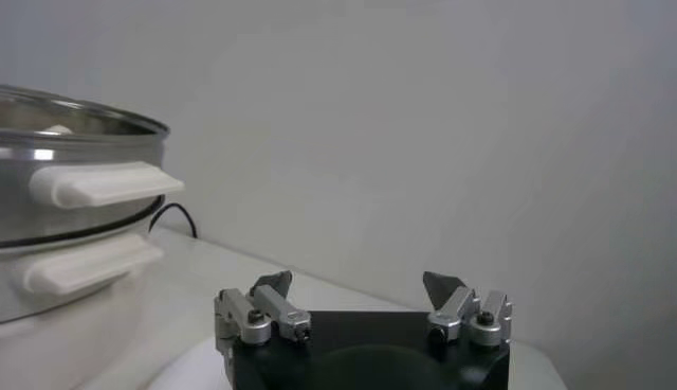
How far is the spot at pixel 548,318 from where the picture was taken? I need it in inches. Depth: 19.9 inches.
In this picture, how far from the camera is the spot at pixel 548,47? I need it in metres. Roughly 0.448 metres.
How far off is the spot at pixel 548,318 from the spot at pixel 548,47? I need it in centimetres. About 38.0 centimetres apart.
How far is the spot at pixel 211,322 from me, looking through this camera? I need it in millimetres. 417 millimetres or so.
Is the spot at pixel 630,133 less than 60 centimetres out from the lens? Yes.
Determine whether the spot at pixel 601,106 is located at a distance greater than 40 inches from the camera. No.
